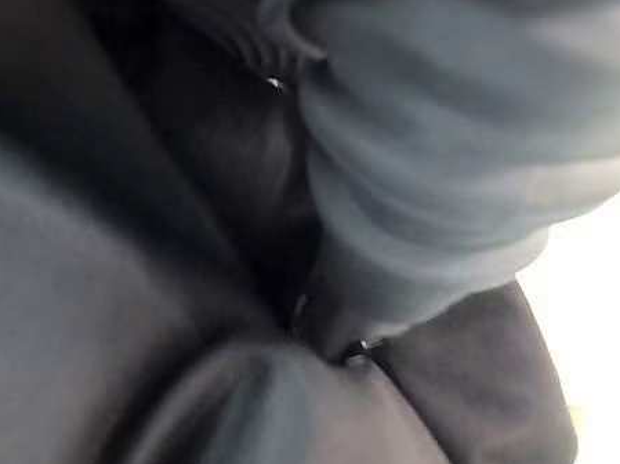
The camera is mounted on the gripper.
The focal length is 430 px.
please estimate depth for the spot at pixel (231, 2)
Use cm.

8.3 cm.

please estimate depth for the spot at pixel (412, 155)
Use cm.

6.4 cm.

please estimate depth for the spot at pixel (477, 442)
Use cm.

9.8 cm.

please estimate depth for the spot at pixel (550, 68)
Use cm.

5.7 cm.

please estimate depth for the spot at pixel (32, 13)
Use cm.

6.6 cm.

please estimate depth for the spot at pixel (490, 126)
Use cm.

6.2 cm.

